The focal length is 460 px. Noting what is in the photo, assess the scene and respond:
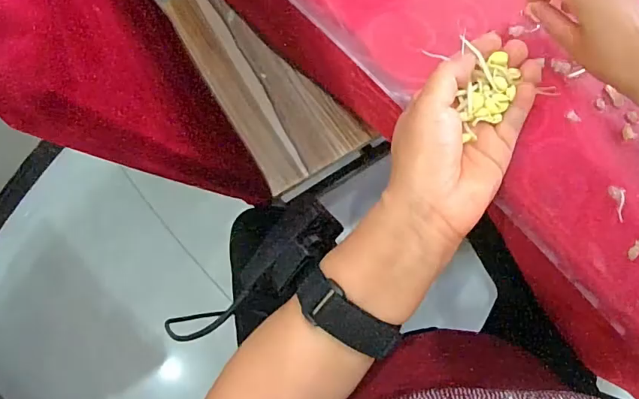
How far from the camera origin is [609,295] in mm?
281

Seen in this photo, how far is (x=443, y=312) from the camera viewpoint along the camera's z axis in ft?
3.247

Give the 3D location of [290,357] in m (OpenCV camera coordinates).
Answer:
(-0.019, 0.090, 0.255)

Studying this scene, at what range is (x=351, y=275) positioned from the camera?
0.847 ft

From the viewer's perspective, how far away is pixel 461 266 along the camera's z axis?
0.982 meters

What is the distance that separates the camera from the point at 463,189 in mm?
251

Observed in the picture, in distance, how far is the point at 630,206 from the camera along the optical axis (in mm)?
286

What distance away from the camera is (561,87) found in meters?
0.306

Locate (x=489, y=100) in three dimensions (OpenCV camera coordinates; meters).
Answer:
(0.106, -0.063, 0.272)

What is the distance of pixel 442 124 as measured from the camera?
0.816 feet

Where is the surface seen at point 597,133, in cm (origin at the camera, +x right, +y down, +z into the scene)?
(20.6, -4.9, 29.8)

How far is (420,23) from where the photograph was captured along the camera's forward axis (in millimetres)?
322
